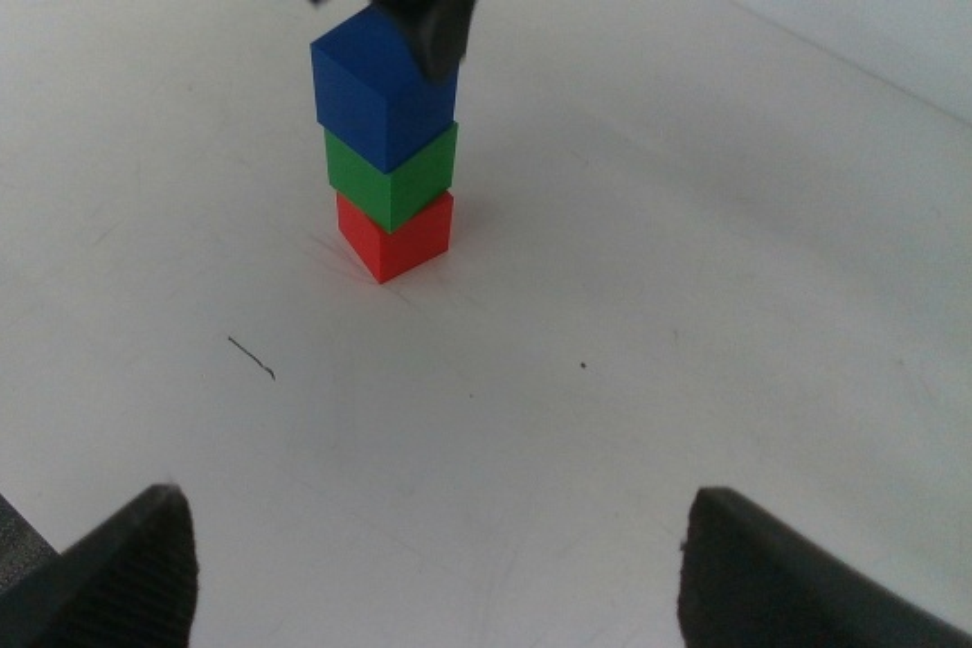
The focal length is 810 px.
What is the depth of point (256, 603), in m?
0.39
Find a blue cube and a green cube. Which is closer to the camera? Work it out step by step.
Blue cube: at (384, 108), depth ≈ 36.2 cm
Green cube: at (391, 195), depth ≈ 41.3 cm
Comparison: 36.2 < 41.3
Closer: blue cube
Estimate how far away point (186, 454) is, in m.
0.42
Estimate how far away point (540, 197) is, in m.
0.52
